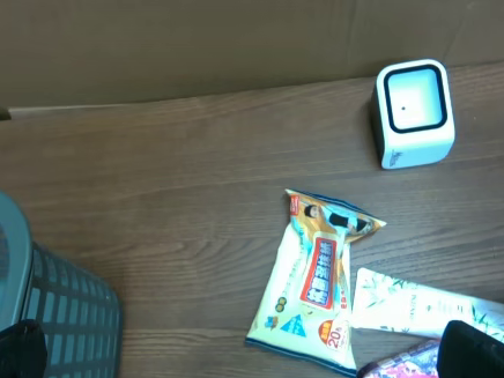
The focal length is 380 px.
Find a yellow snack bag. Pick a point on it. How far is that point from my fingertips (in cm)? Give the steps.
Where the fingertips would meet: pixel (231, 341), depth ≈ 9.5 cm
Yellow snack bag: pixel (301, 319), depth ≈ 46.4 cm
Ahead = object depth - fingertip depth = 46.4 - 9.5 = 36.9 cm
Right of the fingertips ≈ 8.3 cm
Down from the fingertips ≈ 10.3 cm
Straight-line distance = sqrt(ahead^2 + right^2 + down^2) = sqrt(36.9^2 + 8.3^2 + 10.3^2) = 39.2 cm
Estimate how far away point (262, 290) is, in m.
0.520
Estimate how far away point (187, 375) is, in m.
0.501
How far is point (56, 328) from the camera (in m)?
0.345
